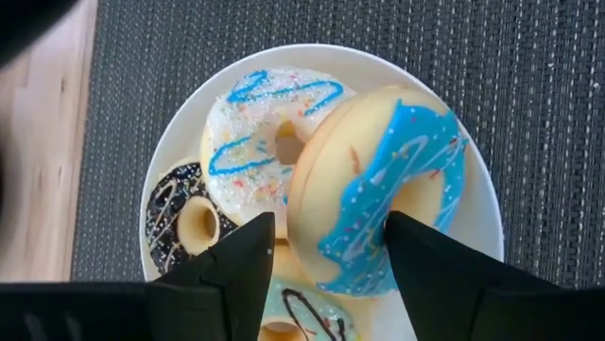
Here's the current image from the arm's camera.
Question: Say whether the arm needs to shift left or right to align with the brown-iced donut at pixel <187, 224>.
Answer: Left

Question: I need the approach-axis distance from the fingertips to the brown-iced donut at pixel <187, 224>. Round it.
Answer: About 5 centimetres

